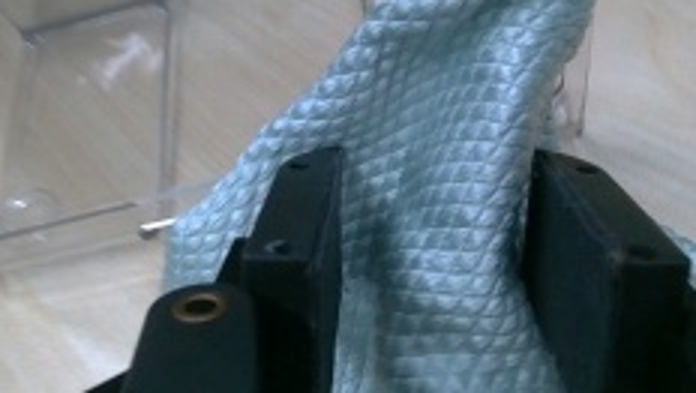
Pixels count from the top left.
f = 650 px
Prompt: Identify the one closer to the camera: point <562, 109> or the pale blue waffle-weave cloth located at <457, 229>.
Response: The pale blue waffle-weave cloth located at <457, 229>

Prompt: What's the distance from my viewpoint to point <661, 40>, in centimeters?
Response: Approx. 14.9 centimeters

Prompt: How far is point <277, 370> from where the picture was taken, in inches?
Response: Approx. 2.8 inches

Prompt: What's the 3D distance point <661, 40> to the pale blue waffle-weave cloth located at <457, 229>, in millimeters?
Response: Approx. 93 millimeters

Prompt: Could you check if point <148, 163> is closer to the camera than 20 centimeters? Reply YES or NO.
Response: YES

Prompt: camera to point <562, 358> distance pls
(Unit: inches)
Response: Approx. 3.1 inches

